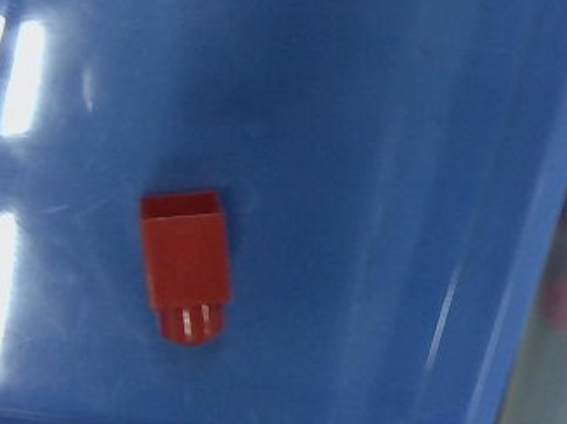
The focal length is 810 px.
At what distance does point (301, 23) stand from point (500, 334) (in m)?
0.15

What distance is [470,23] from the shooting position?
13.16 inches

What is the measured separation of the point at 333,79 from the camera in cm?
33.0

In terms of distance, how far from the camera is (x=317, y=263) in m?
0.35

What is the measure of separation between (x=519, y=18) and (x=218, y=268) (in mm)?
164

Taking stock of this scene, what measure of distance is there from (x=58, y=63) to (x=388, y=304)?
171mm

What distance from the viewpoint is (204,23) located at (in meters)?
0.32

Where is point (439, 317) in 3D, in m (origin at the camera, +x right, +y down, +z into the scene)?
(0.070, 0.048, 0.364)

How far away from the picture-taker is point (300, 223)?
345 millimetres

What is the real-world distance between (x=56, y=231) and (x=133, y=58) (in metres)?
0.07

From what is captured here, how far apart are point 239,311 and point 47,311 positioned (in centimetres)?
7.6

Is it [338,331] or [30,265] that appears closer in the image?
[30,265]

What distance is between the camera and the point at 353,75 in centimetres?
33.1

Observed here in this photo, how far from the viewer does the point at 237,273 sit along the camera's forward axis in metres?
0.35

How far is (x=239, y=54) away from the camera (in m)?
0.32

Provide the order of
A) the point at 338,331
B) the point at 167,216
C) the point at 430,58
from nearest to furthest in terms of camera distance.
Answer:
the point at 167,216
the point at 430,58
the point at 338,331

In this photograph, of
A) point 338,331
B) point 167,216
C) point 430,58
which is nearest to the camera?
point 167,216

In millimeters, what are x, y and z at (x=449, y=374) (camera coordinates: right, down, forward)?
(73, 72, 357)

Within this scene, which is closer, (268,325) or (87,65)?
(87,65)

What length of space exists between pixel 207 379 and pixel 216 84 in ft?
0.42

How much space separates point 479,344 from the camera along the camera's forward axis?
339mm

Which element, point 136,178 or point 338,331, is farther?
point 338,331

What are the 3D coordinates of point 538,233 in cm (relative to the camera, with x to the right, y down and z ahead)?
(10.3, 0.9, 32.1)
